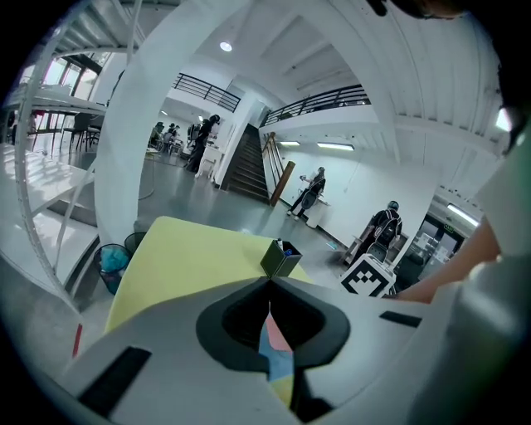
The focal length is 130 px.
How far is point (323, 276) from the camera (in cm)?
176.6
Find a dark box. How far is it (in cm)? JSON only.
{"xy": [275, 263], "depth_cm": 41.0}
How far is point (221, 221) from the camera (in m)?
1.503
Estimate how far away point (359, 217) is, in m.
2.571
